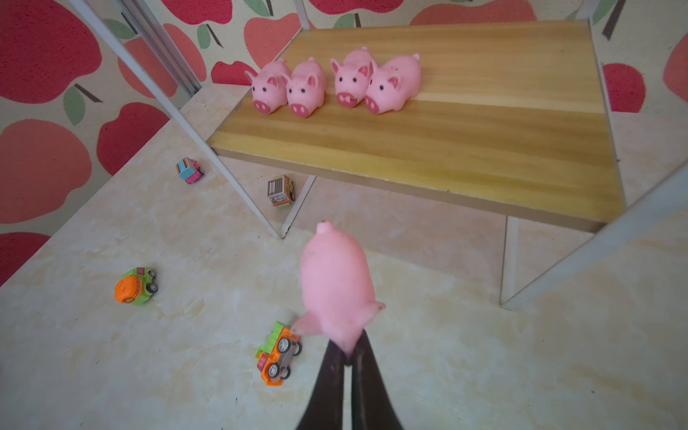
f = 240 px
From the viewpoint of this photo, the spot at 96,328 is 12.7 inches away.
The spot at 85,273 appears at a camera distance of 14.8 inches.
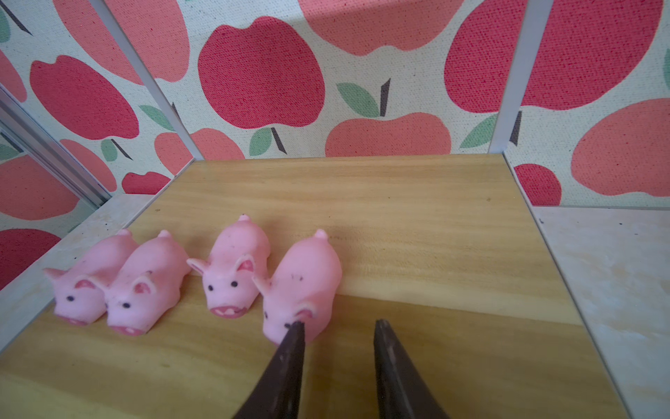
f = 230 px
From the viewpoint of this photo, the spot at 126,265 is 4.9 inches away.
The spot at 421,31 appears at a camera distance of 10.3 inches.
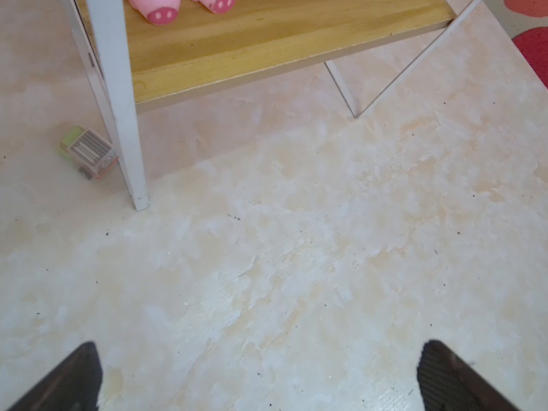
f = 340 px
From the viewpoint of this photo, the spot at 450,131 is 18.7 inches away.
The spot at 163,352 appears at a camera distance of 11.7 inches.
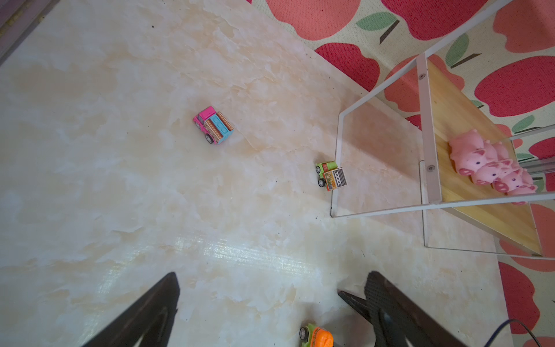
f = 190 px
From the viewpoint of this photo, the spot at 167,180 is 9.2 inches away.
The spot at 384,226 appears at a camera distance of 15.5 inches.
